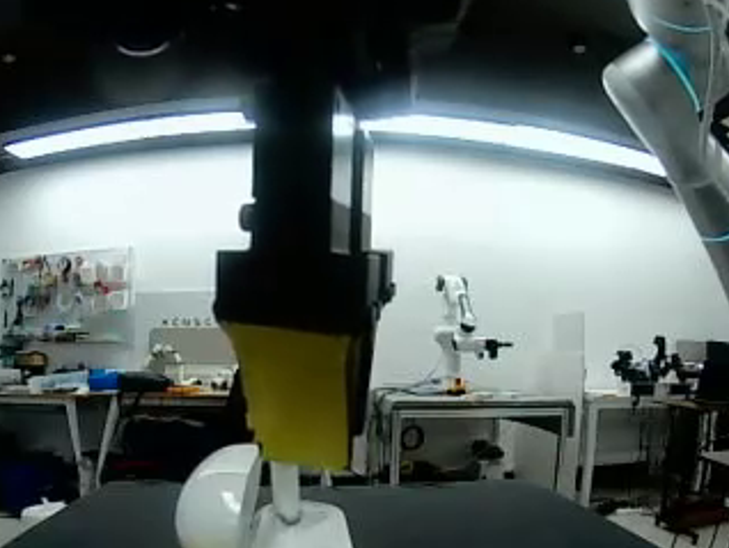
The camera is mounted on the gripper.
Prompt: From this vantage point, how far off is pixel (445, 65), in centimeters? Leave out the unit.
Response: 316.1

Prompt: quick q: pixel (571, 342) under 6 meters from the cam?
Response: Yes

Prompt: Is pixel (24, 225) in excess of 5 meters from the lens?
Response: No

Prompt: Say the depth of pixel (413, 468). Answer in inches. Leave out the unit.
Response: 110.5

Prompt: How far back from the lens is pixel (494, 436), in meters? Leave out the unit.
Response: 3.174

